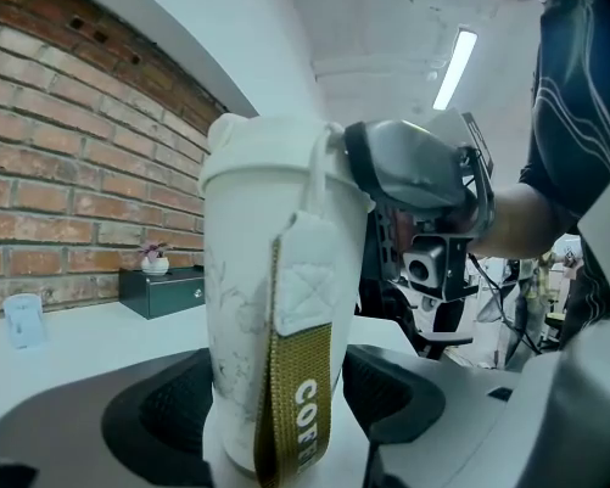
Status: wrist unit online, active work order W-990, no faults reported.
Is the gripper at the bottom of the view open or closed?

It is open, with its jaws apart on either side of the white tumbler.

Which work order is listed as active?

W-990

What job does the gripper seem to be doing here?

It seems to be grasping a white tumbler on the table.

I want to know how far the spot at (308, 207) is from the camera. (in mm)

49mm

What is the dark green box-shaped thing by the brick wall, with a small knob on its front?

A small drawer box

